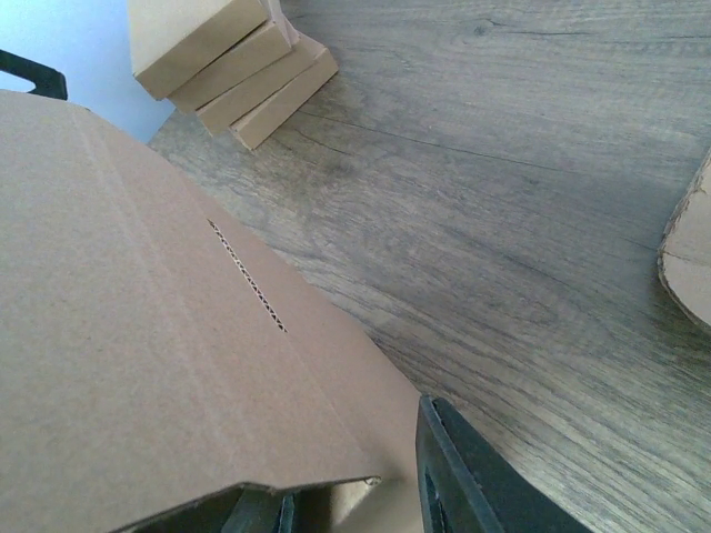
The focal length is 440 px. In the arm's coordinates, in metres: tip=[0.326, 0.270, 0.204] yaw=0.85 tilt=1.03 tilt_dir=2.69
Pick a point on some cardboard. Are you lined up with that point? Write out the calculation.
Cardboard: pixel (179, 371)
Going straight down, the gripper lands at: (495, 484)
Offset right in the picture ≈ -0.015 m
Offset up in the picture ≈ 0.002 m
Picture right, in the arm's axes = (cos(yaw), sin(yaw)) = (cos(0.85), sin(0.85)) = (0.660, 0.751)
Picture up, in the arm's axes = (-sin(yaw), cos(yaw)) = (-0.751, 0.660)
Move = offset right × picture right + offset up × picture up = -0.015 × (0.660, 0.751) + 0.002 × (-0.751, 0.660) = (-0.011, -0.010) m
New position = tip + move = (0.326, 0.270) + (-0.011, -0.010) = (0.315, 0.260) m
Length of the move = √((-0.011)² + (-0.010)²) = 0.015 m
Lined up (within 0.02 m)? 0.015 < 0.02, so yes
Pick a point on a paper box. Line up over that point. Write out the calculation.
Paper box: pixel (230, 106)
Going straight down, the gripper lands at: (495, 484)
Offset right in the picture ≈ -0.203 m
Offset up in the picture ≈ 0.352 m
Picture right, in the arm's axes = (cos(yaw), sin(yaw)) = (cos(0.85), sin(0.85)) = (0.660, 0.751)
Picture up, in the arm's axes = (-sin(yaw), cos(yaw)) = (-0.751, 0.660)
Move = offset right × picture right + offset up × picture up = -0.203 × (0.660, 0.751) + 0.352 × (-0.751, 0.660) = (-0.398, 0.080) m
New position = tip + move = (0.326, 0.270) + (-0.398, 0.080) = (-0.072, 0.350) m
Length of the move = √((-0.398)² + 0.080²) = 0.406 m
Lined up before moving (within 0.02 m)? 0.406 ≥ 0.02, so no
